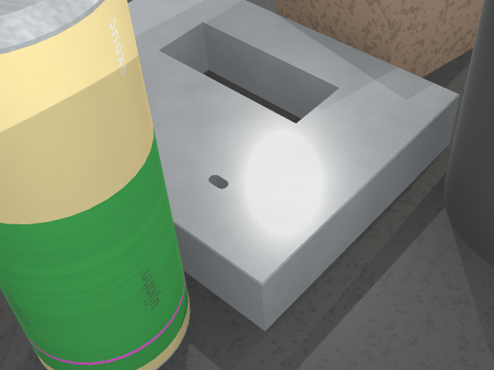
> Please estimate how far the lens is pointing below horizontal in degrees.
About 46°.
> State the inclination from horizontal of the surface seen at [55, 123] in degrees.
About 90°.
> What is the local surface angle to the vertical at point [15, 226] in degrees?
About 0°.
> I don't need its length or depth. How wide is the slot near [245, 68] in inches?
About 1.1 inches.
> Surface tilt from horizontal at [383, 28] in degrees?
About 90°.
